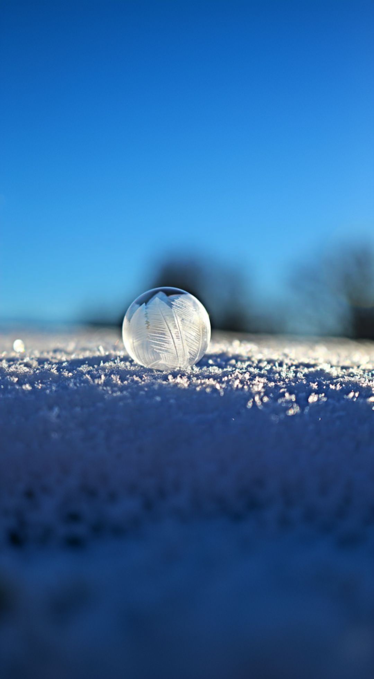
The depth of the transparent bubble sphere at (x=166, y=329) is 10 inches.
